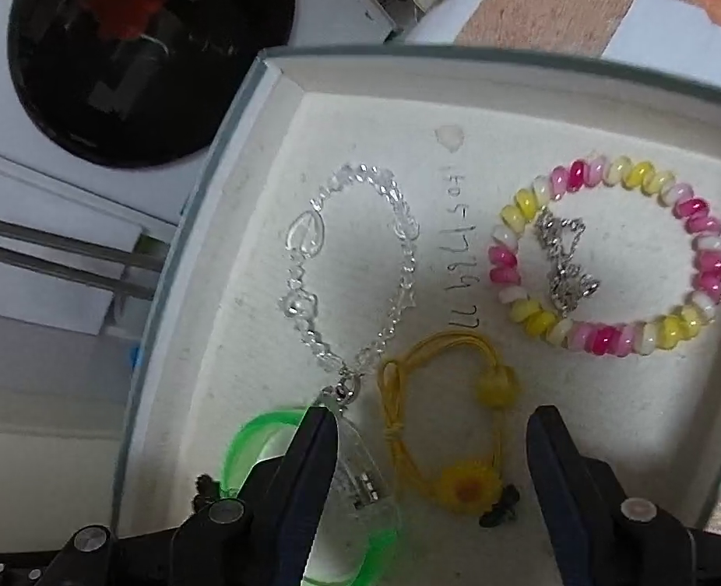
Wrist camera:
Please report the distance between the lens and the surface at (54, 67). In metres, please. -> 0.539 m.
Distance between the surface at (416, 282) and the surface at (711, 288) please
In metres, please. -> Somewhere around 0.097 m.
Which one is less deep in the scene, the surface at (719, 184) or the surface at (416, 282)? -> The surface at (719, 184) is nearer.
